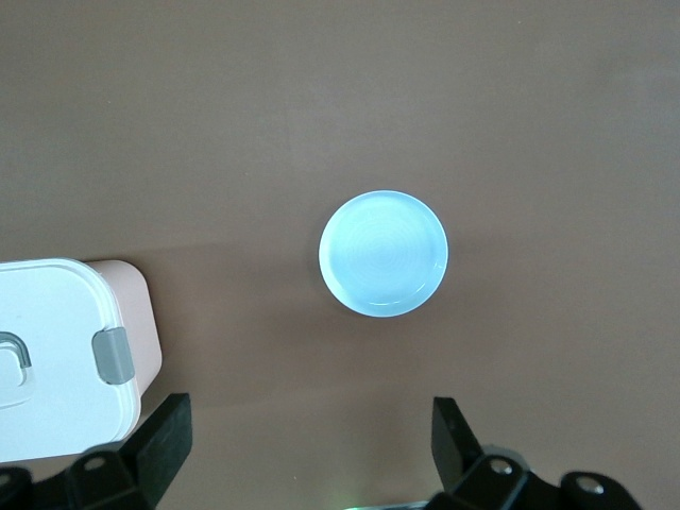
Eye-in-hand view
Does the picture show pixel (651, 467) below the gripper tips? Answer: Yes
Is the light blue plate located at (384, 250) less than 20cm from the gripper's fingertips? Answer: No
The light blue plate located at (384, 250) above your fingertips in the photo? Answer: Yes
